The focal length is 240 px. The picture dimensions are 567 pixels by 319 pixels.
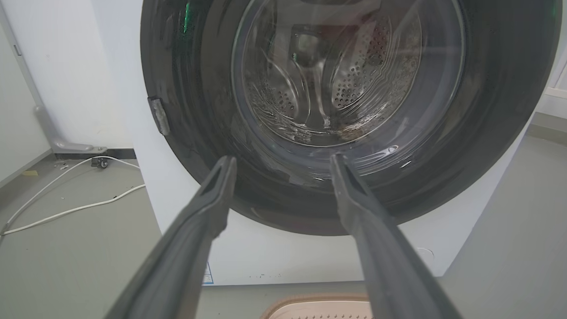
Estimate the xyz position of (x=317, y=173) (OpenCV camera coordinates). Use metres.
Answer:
(0.055, 0.023, 0.399)

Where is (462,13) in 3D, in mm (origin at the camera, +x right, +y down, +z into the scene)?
(208, -170, 263)

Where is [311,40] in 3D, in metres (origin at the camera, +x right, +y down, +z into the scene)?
(0.038, -0.163, 0.323)

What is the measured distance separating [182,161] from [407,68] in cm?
34.7

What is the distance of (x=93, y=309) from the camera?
52.9 centimetres

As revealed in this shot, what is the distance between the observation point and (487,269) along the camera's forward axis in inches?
23.84

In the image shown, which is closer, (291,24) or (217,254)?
(291,24)

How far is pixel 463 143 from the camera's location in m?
0.33

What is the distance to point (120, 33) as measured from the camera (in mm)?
270

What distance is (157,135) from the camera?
0.34 m

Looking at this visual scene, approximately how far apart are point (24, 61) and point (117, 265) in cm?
81.7

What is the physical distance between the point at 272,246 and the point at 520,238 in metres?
0.75

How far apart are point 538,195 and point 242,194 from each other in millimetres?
1102

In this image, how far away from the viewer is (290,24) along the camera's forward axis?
304 millimetres

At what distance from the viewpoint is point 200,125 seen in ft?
1.03

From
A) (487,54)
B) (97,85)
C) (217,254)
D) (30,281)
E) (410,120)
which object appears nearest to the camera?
(487,54)

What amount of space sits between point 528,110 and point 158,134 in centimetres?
49.5

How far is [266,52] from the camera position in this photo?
31.9cm

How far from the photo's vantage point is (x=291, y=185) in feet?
1.24

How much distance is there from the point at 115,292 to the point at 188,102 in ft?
1.75

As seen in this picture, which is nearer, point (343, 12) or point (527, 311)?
point (343, 12)

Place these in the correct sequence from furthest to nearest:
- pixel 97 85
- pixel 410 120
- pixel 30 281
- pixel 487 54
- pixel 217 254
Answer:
pixel 97 85, pixel 30 281, pixel 217 254, pixel 410 120, pixel 487 54

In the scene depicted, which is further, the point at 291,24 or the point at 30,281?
the point at 30,281
